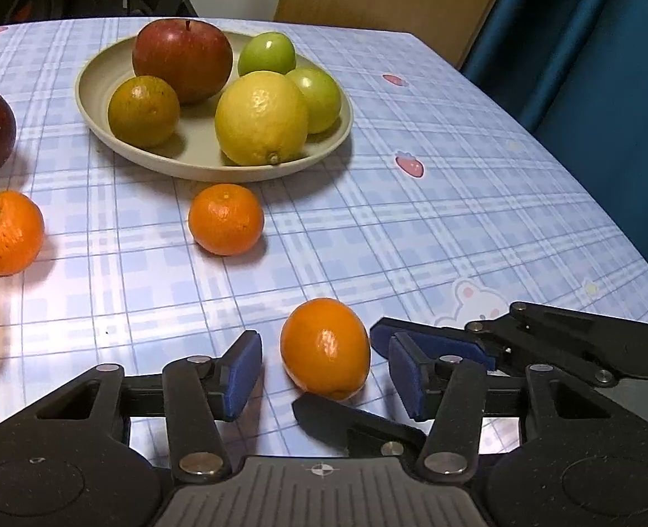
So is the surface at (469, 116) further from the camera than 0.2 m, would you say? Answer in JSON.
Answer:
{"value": true}
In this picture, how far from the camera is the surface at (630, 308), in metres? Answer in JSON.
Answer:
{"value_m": 0.289}
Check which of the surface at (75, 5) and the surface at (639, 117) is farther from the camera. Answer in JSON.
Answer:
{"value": "surface at (75, 5)"}
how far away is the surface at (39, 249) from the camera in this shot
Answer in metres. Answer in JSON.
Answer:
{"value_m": 0.160}
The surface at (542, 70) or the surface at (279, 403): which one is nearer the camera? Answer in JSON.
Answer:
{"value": "surface at (279, 403)"}
